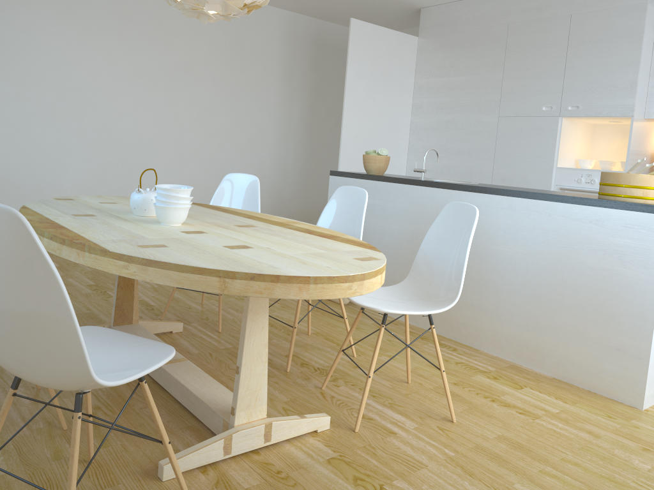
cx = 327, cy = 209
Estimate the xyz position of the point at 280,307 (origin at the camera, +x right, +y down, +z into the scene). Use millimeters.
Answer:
(-318, 673, 3884)

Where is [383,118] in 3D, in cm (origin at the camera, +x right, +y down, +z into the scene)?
(59, -94, 587)

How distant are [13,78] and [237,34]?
2306 mm

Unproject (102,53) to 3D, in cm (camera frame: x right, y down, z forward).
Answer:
(-212, -147, 534)

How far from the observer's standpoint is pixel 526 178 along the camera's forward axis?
199 inches

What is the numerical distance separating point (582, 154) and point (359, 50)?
2.29 metres

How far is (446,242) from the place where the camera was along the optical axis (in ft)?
8.23

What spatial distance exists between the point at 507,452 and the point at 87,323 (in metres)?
2.34

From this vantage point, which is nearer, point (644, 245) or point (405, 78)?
point (644, 245)

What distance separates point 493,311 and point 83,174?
4.00 meters

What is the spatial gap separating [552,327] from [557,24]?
9.85ft

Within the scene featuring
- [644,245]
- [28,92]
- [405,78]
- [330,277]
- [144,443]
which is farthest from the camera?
[405,78]

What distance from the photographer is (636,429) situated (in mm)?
2407

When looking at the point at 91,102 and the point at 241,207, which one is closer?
the point at 241,207

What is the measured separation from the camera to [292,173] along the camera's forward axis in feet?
22.6

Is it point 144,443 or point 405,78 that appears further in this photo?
point 405,78

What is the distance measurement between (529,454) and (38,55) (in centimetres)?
494

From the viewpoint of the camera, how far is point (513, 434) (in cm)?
227

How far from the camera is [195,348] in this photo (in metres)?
2.96

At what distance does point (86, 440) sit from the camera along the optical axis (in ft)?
6.48

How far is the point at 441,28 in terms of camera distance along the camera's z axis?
5.81 meters

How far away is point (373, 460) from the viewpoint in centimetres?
199

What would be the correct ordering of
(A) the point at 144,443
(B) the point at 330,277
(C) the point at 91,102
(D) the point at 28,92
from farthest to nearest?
1. (C) the point at 91,102
2. (D) the point at 28,92
3. (A) the point at 144,443
4. (B) the point at 330,277
